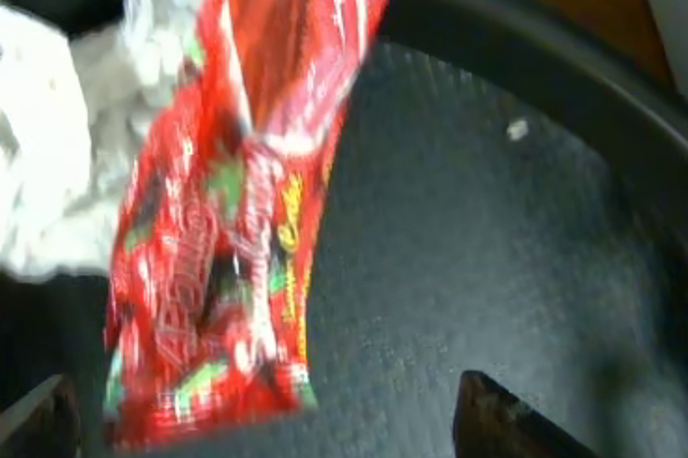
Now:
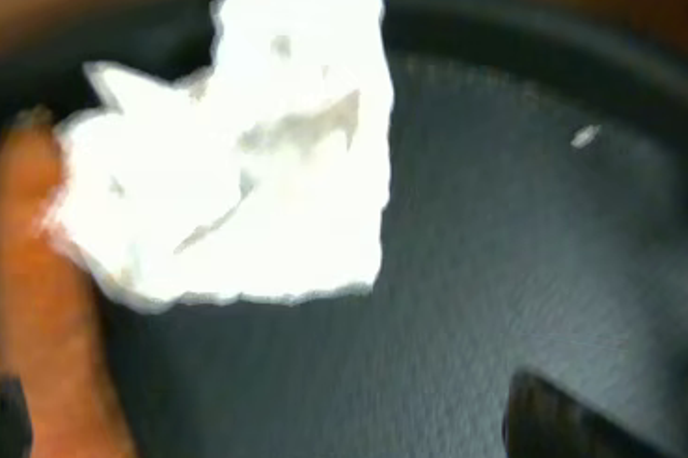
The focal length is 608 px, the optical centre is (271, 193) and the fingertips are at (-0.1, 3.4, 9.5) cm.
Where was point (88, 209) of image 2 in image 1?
out of view
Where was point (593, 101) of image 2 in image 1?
[525, 96]
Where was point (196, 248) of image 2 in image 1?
[89, 214]
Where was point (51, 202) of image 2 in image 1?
out of view
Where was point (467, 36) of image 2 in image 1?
[405, 11]
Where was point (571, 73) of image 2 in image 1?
[507, 61]
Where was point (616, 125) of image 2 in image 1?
[549, 119]
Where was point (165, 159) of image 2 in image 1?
[63, 113]
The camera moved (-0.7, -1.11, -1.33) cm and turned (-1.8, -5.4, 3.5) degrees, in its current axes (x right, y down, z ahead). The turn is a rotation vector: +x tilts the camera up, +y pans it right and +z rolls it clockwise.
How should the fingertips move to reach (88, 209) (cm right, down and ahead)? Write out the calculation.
In image 1: out of view, so can't triangulate
Depth by eye ≈ 14.5 cm
Right of the camera = (x - centre x) · depth / focal length = (88 - 271) · 14.5 / 608 = -4.4 cm
Down from the camera = (y - centre y) · depth / focal length = (209 - 193) · 14.5 / 608 = 0.4 cm
From the fingertips = (right, down, depth) - fingertips = (-4.4, 0.4, 14.5) - (-0.1, 3.4, 9.5) = (-4.3, -3.0, 5.0) cm
Is that point where the fingertips would close? no
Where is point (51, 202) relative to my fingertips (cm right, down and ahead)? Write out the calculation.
In image 1: out of view, so can't triangulate
Depth by eye ≈ 14.4 cm
Right of the camera = (x - centre x) · depth / focal length = (51 - 271) · 14.4 / 608 = -5.2 cm
Down from the camera = (y - centre y) · depth / focal length = (202 - 193) · 14.4 / 608 = 0.2 cm
From the fingertips = (right, down, depth) - fingertips = (-5.2, 0.2, 14.4) - (-0.1, 3.4, 9.5) = (-5.1, -3.2, 4.9) cm
Is that point where the fingertips would close? no
